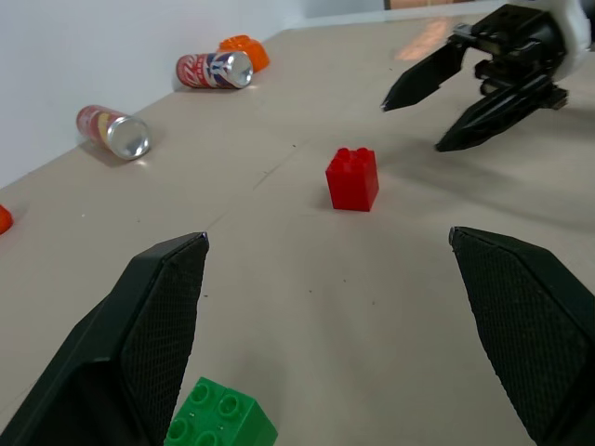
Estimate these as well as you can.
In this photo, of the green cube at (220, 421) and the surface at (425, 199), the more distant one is the surface at (425, 199).
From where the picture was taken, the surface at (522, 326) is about 7.1cm away.
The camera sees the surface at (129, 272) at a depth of 7.1cm.
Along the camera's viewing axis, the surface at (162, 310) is 7.0cm out.
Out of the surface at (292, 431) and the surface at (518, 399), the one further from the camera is the surface at (292, 431).
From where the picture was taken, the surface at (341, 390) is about 18.2cm away.
